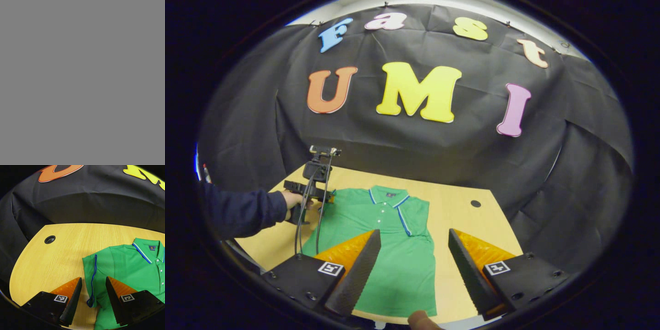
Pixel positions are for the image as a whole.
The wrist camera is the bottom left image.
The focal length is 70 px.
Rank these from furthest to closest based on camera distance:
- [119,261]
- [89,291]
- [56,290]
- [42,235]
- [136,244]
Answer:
[42,235], [136,244], [119,261], [89,291], [56,290]

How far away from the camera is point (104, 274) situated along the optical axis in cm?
16.1

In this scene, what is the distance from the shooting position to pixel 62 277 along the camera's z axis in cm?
17.2

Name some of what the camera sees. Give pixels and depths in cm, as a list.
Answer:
- green polo shirt (132,268): 15.5 cm
- light wooden table (58,261): 21.0 cm

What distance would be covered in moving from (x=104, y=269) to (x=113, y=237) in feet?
0.492

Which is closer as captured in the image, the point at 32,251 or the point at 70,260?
the point at 70,260

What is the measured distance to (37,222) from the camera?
1.300 ft

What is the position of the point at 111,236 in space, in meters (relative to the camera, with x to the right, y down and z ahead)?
(0.109, -0.051, 0.264)

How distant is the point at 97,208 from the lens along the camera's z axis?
275mm

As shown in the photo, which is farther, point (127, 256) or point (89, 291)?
point (127, 256)

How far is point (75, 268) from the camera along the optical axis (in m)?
0.187

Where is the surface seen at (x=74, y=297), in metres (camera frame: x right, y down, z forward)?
(-0.014, 0.078, 0.079)

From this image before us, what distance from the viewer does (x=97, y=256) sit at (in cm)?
20.1

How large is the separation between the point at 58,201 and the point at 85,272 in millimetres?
350

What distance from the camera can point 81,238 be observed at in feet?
0.902

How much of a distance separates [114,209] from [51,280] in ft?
1.228

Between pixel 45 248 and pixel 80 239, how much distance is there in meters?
0.144

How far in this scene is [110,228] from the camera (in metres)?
0.300
